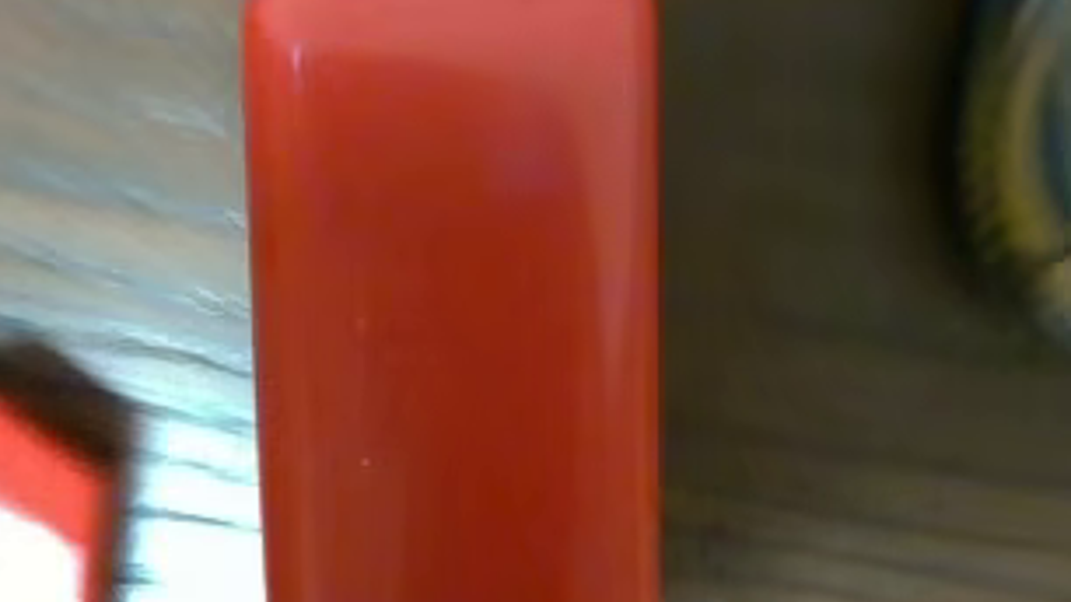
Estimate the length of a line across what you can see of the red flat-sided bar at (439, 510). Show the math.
True size ≈ 2.2 cm
Edge pixels: (265, 513), (657, 508)
Size in pixels = sqrt((657 - 265)^2 + (513 - 508)^2) = 392 px
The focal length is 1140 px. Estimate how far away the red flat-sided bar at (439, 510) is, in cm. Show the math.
Depth = focal length * true size / size in pixels = 1140 * 2.2 / 392 = 6.4 cm
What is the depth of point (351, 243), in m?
0.061
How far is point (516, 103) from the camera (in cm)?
6.1
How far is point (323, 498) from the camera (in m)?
0.063
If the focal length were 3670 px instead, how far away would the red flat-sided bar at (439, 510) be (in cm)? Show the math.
Depth = focal length * true size / size in pixels = 3670 * 2.2 / 392 = 20.6 cm
